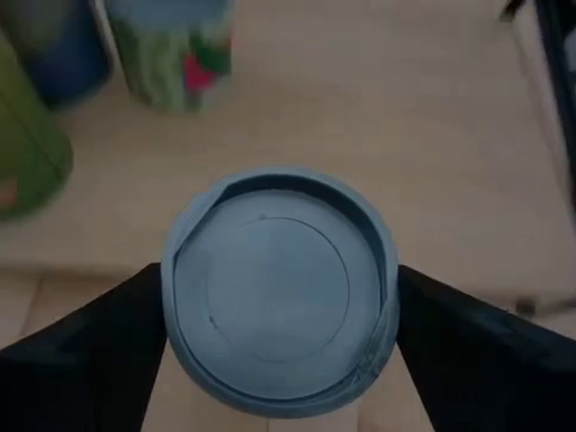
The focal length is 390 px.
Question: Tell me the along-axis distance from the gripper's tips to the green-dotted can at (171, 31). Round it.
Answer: 9 cm

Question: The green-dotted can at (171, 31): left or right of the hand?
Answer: left

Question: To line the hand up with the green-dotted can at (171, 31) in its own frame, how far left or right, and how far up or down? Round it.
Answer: left 5 cm, up 7 cm

